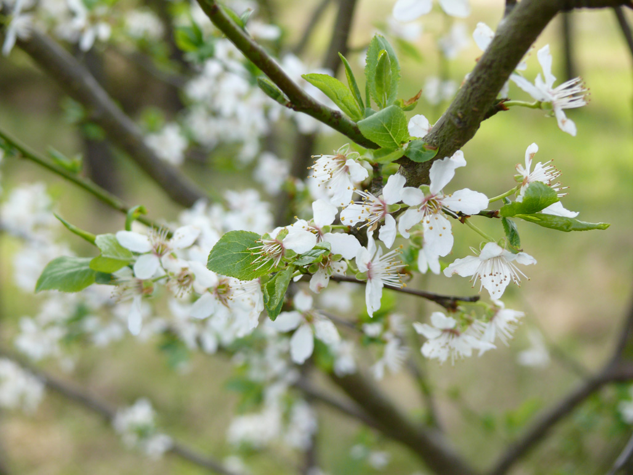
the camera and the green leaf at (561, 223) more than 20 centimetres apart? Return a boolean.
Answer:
false
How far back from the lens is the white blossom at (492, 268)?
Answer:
roughly 16.3 centimetres
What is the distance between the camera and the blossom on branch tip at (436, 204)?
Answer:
roughly 14.5 centimetres
